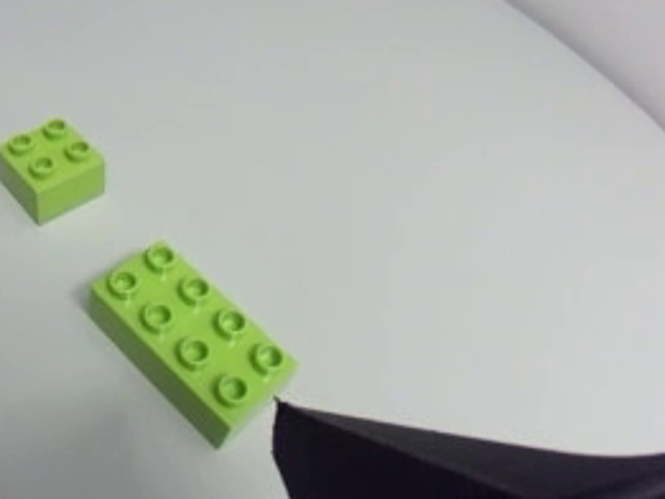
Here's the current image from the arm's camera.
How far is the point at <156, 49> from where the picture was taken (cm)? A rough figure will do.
30 cm
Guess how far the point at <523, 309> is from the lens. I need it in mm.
257 mm
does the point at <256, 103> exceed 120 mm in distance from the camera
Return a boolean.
true
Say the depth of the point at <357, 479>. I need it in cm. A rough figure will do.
9 cm
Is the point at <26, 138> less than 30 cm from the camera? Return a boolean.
true
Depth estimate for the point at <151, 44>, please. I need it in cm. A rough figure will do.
30 cm
